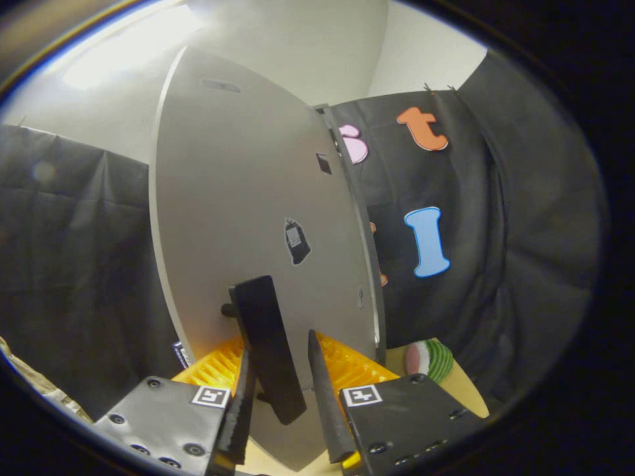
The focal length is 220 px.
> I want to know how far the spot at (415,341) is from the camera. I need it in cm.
about 81.6 centimetres
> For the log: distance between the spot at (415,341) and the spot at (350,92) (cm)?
about 237.9 centimetres
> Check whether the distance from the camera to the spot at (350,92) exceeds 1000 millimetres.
yep
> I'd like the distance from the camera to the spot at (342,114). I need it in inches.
about 34.5 inches
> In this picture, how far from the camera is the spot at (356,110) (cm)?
about 85.1 centimetres
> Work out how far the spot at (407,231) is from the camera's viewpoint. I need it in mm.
about 816 millimetres
